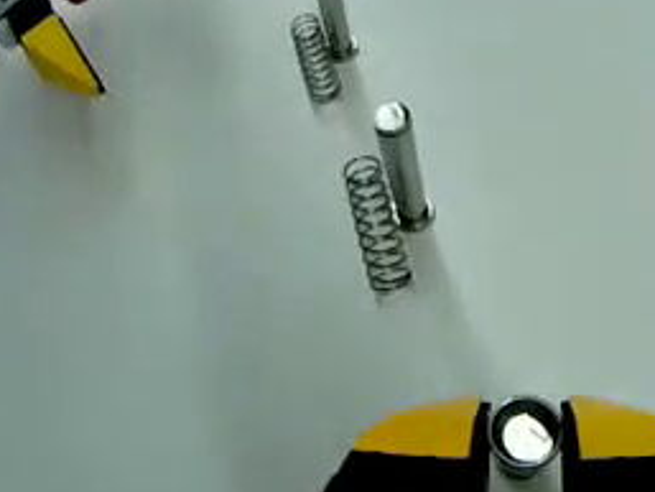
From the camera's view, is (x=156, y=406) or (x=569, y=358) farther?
(x=156, y=406)

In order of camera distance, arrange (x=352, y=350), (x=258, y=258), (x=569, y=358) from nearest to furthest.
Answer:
(x=569, y=358) → (x=352, y=350) → (x=258, y=258)

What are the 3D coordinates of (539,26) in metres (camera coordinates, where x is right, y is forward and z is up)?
(0.101, 0.234, 0.108)

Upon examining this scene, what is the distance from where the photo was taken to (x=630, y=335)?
161mm

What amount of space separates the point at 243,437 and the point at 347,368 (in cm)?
4.6

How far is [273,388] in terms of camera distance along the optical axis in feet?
0.613

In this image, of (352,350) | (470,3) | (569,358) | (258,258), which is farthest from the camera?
(470,3)

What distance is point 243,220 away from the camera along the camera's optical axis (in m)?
0.221

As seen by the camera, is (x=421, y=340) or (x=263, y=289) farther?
(x=263, y=289)

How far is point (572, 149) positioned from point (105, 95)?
24.9cm

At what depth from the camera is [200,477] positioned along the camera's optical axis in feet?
0.586

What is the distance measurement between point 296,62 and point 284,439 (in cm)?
17.4

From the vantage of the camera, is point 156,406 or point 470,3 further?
point 470,3

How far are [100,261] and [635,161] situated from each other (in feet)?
0.773

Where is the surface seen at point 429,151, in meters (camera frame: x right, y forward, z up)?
(0.041, 0.215, 0.039)

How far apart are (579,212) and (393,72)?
0.109m

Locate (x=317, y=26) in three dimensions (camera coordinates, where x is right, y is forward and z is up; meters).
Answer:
(-0.010, 0.255, 0.107)

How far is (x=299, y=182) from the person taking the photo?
0.734 feet

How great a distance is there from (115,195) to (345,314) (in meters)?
0.130

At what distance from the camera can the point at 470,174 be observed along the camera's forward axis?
8.09 inches

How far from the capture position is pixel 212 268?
8.44 inches

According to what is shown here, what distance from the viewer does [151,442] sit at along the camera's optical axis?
18.9cm

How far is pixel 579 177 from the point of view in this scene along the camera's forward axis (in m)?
0.192
